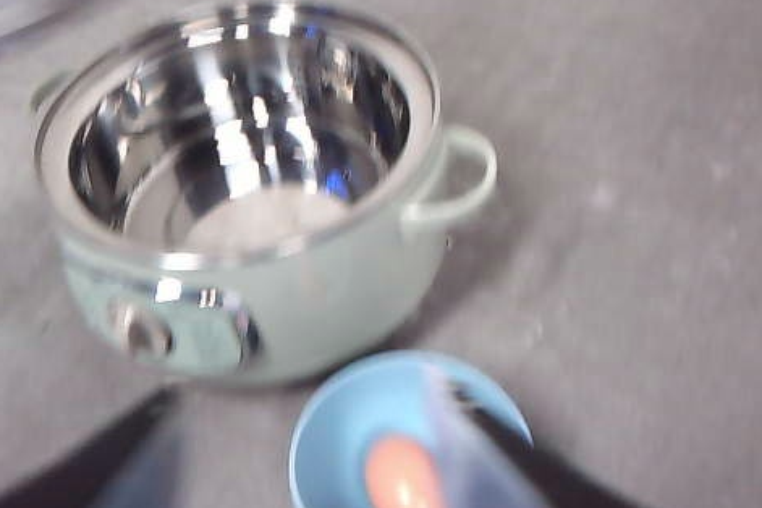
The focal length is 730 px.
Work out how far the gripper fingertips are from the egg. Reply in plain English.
Roughly 10.0 inches.
